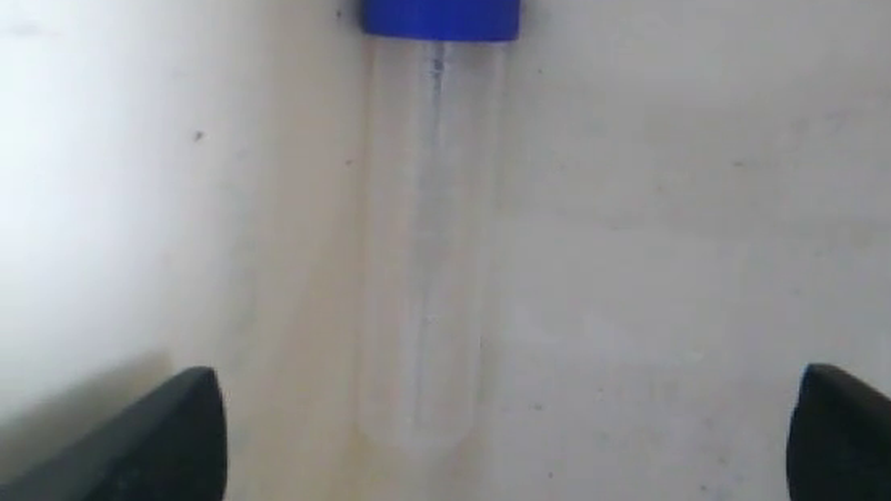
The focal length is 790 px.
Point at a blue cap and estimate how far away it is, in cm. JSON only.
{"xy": [410, 5], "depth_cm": 16.9}
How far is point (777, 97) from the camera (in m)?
0.180
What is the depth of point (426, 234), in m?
0.199
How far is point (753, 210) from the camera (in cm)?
18.4
